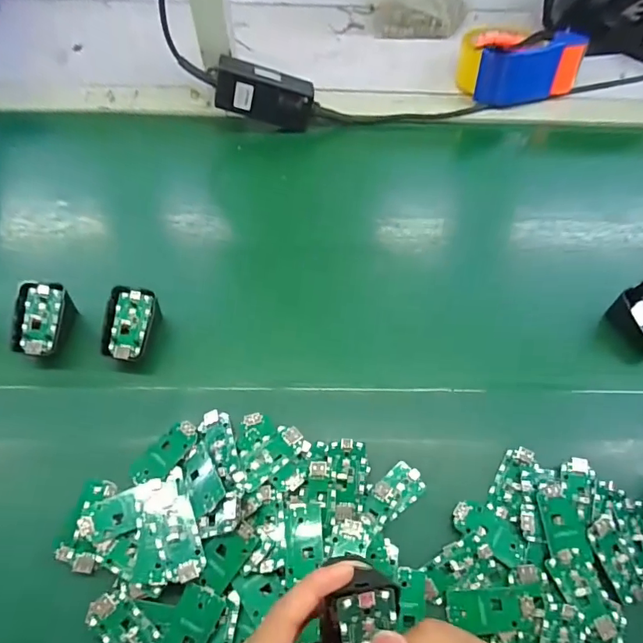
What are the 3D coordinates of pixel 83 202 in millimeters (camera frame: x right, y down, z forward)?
(-409, -194, 855)

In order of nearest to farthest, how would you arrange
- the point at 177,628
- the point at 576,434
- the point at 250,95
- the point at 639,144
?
1. the point at 177,628
2. the point at 576,434
3. the point at 250,95
4. the point at 639,144

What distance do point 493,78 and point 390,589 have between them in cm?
64.4

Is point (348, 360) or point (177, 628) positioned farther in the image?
point (348, 360)

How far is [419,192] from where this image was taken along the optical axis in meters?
0.737

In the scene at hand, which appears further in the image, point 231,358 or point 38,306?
point 231,358

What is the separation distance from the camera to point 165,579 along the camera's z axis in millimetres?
319

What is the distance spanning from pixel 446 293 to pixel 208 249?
15.64 inches

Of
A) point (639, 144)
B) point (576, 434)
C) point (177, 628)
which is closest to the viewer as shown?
point (177, 628)

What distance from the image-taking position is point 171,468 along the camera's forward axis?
377mm

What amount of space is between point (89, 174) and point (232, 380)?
0.410m

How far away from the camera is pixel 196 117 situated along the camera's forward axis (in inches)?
26.64

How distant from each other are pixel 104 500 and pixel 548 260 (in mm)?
529

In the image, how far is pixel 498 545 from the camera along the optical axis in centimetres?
34.3

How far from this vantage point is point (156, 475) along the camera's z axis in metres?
0.372

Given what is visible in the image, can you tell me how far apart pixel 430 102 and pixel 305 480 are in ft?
1.799

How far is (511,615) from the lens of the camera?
314mm

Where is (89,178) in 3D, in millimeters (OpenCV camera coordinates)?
(-384, -225, 829)

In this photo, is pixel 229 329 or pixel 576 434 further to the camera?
pixel 229 329

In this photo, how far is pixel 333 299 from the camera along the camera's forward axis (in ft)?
2.628

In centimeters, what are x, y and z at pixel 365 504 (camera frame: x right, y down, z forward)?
(3.6, 15.3, 36.0)

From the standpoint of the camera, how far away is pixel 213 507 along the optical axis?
0.342 metres

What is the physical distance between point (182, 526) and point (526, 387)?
18.18 inches
